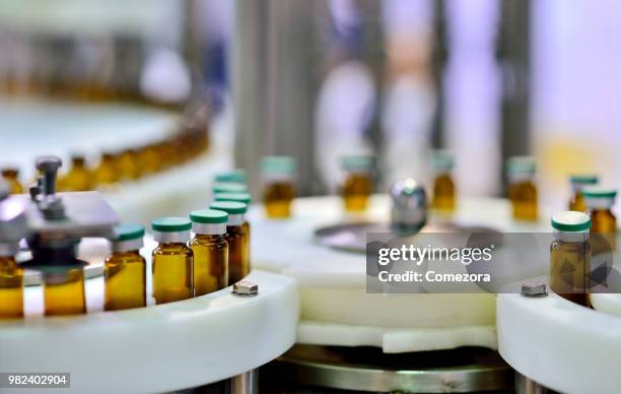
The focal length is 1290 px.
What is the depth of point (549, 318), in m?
0.62
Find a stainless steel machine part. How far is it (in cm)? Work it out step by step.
Location: (408, 206)
Edge pixels: (408, 178), (408, 233)
Size in pixels = 233 - 178 = 55 px
Real size ≈ 3.5 cm
Depth = focal length · real size / size in pixels = 1290 · 3.5 / 55 = 82.1 cm
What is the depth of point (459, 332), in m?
0.70
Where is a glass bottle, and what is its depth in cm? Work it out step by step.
Location: (601, 234)
Edge pixels: (600, 187), (603, 291)
Size in pixels = √((603 - 600)² + (291 - 187)²) = 104 px
Real size ≈ 6.0 cm
Depth = focal length · real size / size in pixels = 1290 · 6.0 / 104 = 74.4 cm
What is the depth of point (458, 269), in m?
0.71
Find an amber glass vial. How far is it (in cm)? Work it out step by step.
Location: (570, 256)
Edge pixels: (569, 211), (572, 301)
Size in pixels = √((572 - 569)² + (301 - 211)²) = 90 px
Real size ≈ 4.6 cm
Depth = focal length · real size / size in pixels = 1290 · 4.6 / 90 = 65.9 cm
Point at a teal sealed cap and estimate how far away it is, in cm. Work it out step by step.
Location: (571, 221)
Edge pixels: (552, 220), (590, 221)
Size in pixels = √((590 - 552)² + (221 - 220)²) = 38 px
Real size ≈ 1.9 cm
Depth = focal length · real size / size in pixels = 1290 · 1.9 / 38 = 64.5 cm
